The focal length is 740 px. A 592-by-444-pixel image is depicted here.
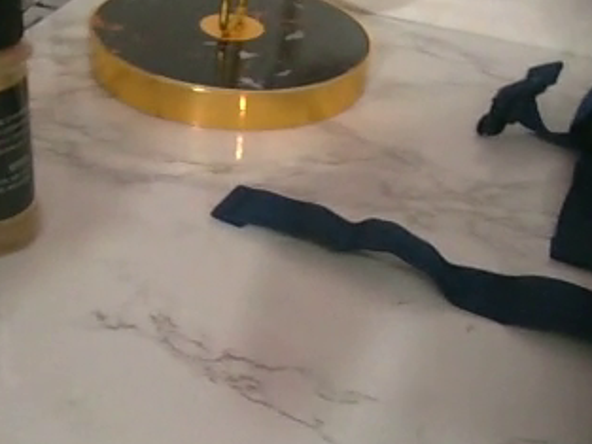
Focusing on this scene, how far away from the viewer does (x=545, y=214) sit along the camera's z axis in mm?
336

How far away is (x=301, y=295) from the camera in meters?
0.272

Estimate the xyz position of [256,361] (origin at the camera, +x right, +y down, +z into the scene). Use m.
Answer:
(-0.013, 0.046, 0.243)

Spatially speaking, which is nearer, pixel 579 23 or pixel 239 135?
pixel 239 135

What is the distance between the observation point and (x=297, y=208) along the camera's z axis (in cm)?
30.6

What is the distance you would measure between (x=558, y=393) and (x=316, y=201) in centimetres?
12.5

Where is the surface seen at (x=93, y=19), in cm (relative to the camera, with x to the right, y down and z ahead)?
(-11.0, -10.9, 39.8)

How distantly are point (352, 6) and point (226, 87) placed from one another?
0.621 ft

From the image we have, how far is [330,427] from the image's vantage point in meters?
0.226

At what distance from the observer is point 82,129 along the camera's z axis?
0.345 metres

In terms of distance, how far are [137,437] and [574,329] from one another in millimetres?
162

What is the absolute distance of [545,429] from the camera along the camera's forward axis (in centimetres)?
23.7

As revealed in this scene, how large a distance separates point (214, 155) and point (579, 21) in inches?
10.68

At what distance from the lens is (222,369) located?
0.239 meters

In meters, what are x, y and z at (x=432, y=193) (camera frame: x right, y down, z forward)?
(0.061, -0.012, 0.339)

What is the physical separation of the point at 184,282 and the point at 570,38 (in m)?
0.335

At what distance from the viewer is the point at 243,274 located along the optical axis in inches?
10.93

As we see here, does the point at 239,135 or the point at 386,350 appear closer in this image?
the point at 386,350

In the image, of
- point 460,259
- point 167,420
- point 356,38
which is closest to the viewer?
point 167,420

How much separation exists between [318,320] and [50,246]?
0.346ft

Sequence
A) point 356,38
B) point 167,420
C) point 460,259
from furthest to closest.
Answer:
1. point 356,38
2. point 460,259
3. point 167,420

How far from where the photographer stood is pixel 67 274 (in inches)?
10.41

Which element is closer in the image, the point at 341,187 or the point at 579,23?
the point at 341,187
